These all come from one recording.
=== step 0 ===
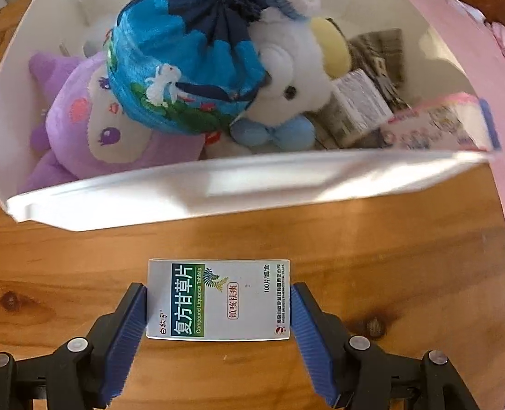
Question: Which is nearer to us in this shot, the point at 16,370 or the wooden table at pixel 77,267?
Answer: point at 16,370

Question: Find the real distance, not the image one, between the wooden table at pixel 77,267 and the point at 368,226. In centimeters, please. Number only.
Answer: 22.0

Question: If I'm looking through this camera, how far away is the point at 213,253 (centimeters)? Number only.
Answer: 18.5

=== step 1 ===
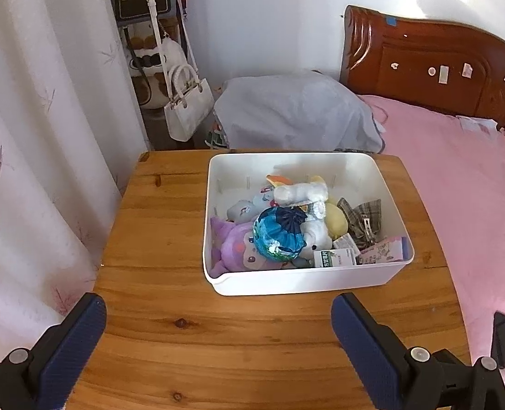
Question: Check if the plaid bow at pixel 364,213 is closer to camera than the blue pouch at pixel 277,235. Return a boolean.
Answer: False

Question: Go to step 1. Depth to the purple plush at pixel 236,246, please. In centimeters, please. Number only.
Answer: 41.5

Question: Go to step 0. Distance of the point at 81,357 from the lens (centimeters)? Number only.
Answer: 6.1

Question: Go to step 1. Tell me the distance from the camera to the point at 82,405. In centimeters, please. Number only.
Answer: 27.7

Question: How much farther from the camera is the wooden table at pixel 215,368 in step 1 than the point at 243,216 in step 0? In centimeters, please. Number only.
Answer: 14.2

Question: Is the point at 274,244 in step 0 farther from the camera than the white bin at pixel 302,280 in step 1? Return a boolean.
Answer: False

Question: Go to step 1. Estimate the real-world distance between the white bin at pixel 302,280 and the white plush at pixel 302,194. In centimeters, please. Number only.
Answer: 13.3

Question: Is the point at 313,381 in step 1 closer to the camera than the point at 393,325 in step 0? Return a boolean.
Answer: False

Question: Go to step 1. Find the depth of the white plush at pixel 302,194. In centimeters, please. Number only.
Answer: 44.0

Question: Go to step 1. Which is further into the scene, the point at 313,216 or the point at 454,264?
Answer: point at 454,264

